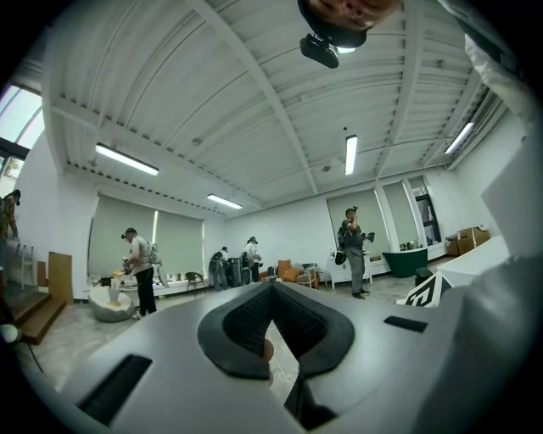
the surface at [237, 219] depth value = 519 centimeters
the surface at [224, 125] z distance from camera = 157 centimeters
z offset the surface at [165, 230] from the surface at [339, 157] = 78 centimeters
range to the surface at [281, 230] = 434 centimeters
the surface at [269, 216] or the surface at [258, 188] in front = the surface at [258, 188]
